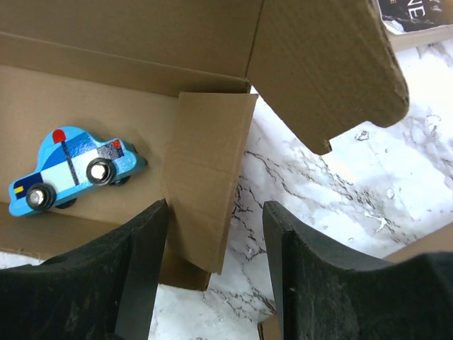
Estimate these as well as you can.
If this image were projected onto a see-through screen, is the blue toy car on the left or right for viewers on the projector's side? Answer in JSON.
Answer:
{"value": "left"}
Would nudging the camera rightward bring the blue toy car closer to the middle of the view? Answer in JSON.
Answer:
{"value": "no"}
